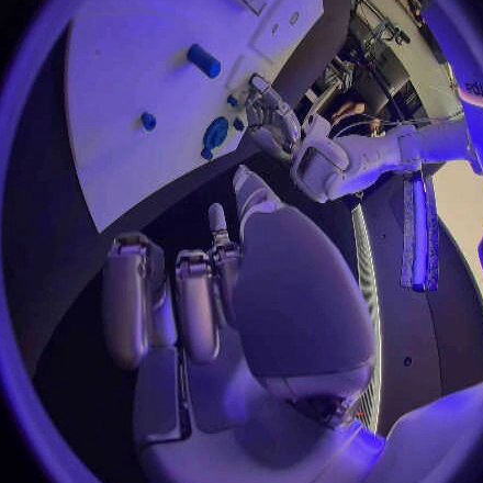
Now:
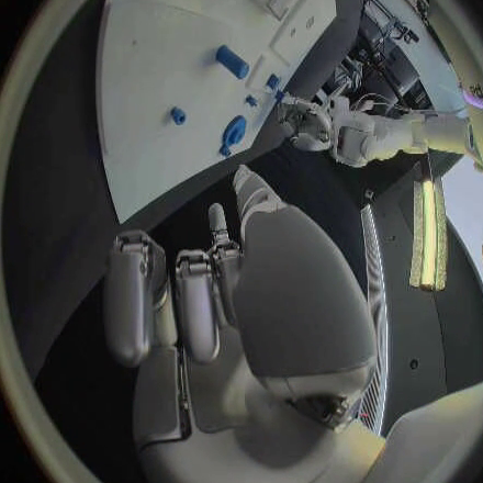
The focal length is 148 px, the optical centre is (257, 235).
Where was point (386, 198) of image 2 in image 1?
[377, 198]
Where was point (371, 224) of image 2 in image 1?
[362, 225]
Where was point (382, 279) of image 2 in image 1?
[374, 280]
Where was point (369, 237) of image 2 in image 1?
[360, 238]
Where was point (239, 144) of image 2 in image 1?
[221, 147]
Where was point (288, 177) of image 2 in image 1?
[277, 179]
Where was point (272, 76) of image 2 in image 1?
[254, 75]
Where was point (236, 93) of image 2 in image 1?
[215, 94]
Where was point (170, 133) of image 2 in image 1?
[141, 139]
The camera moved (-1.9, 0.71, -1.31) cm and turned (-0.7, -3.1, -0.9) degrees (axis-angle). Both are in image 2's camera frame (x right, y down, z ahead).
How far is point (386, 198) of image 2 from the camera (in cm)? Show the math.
In image 1: (377, 198)
Lens distortion: too large to triangulate
Estimated depth ~ 216.6 cm
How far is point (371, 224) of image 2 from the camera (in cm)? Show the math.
In image 1: (362, 225)
Lens distortion: too large to triangulate
Estimated depth ~ 223.4 cm
